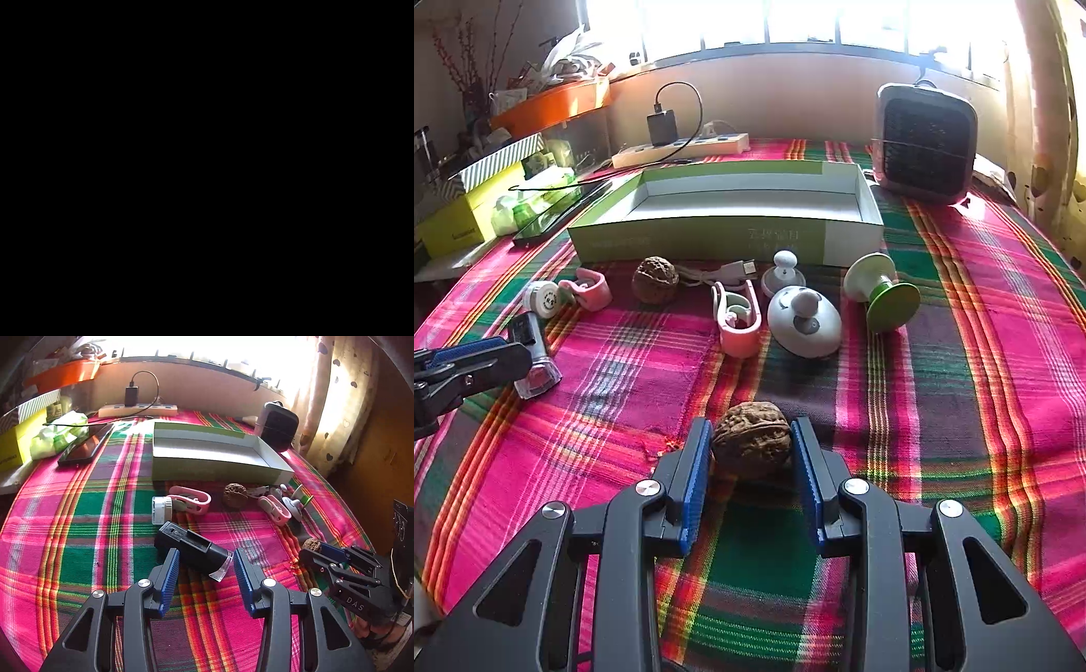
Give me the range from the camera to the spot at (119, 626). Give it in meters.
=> 0.084 metres
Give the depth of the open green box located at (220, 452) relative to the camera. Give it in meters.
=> 0.296 metres
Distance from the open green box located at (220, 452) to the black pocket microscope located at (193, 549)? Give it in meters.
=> 0.229 metres
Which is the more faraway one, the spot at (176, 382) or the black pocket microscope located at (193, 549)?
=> The spot at (176, 382)
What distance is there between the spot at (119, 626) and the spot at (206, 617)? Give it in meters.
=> 0.070 metres
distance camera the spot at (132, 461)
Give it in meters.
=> 0.216 metres
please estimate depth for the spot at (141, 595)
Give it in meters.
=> 0.066 metres
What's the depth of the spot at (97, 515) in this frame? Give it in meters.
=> 0.142 metres
